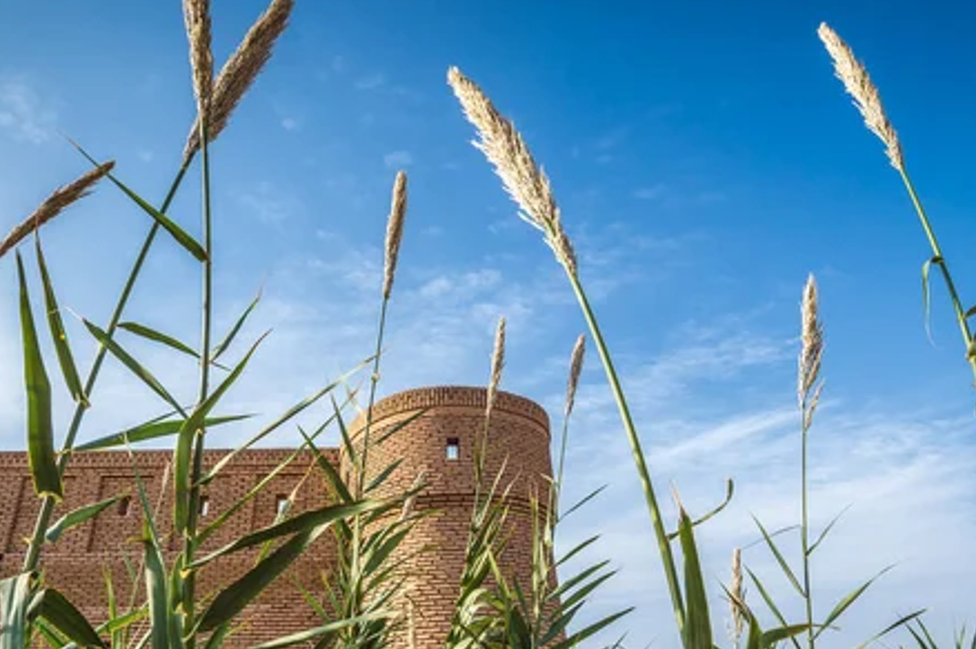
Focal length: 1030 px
Compute the real length of the reed plume near (514, 167). Give it in m. Roughly is fine. 0.5 m
the depth at the reed plume near (514, 167), in m? Roughly is fine. 2.2 m
